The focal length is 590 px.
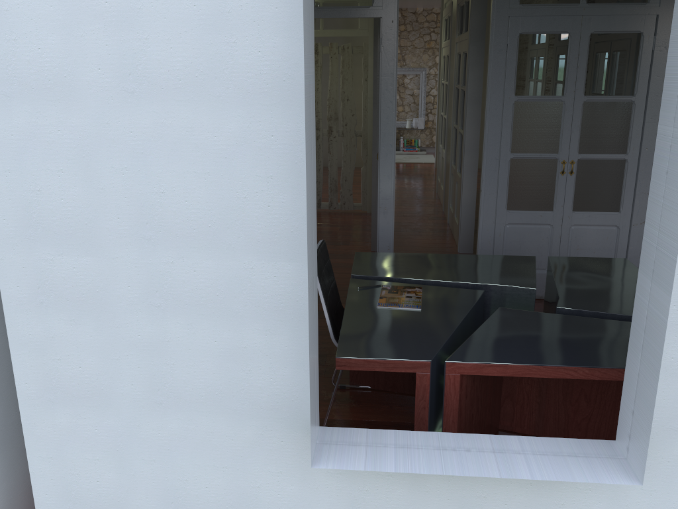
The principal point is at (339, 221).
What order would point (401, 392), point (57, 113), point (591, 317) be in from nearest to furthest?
point (57, 113) → point (591, 317) → point (401, 392)

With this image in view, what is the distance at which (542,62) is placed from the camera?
431 cm

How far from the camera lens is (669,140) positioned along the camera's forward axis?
154 cm

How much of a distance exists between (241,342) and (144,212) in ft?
1.67

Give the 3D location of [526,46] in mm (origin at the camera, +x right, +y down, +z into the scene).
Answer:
(1376, -1281, 4298)

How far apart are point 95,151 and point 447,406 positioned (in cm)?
170

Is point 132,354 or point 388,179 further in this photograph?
point 388,179

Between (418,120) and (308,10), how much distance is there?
36.5 ft

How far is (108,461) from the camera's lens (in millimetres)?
2046

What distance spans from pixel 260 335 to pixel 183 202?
48 centimetres

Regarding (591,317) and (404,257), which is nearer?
(591,317)

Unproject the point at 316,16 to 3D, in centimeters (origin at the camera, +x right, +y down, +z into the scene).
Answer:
(-16, -152, 434)

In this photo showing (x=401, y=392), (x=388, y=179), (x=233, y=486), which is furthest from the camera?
(x=388, y=179)

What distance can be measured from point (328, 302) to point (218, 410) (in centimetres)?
108

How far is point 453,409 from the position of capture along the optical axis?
2469mm

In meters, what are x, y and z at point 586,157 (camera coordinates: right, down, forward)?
(1.88, -0.49, 4.45)

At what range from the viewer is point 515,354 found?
247 centimetres

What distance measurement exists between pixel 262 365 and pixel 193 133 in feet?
2.52

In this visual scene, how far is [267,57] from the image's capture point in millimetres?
1650

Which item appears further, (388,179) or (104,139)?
(388,179)

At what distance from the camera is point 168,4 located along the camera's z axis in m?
1.64

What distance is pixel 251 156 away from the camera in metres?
1.73

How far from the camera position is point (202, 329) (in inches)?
74.1
